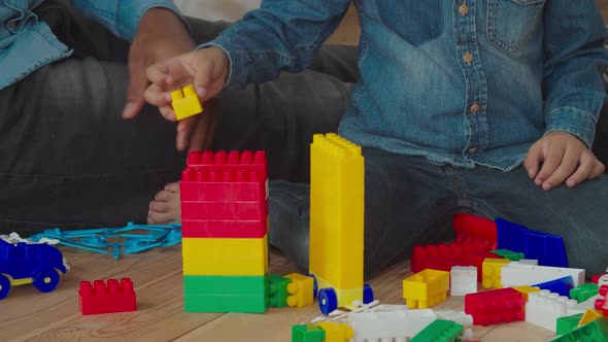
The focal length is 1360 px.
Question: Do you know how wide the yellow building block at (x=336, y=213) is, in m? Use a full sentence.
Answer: From the image, the width of the yellow building block at (x=336, y=213) is estimated at 0.06 metres.

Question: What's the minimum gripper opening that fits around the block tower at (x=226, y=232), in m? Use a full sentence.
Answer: The real-world width of the block tower at (x=226, y=232) is close to 0.09 metres.

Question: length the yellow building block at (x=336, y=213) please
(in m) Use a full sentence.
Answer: At its longest, the yellow building block at (x=336, y=213) measures roughly 0.19 metres.

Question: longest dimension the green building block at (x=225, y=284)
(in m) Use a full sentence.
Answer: A ruler laid along the green building block at (x=225, y=284) would read about 0.09 metres.

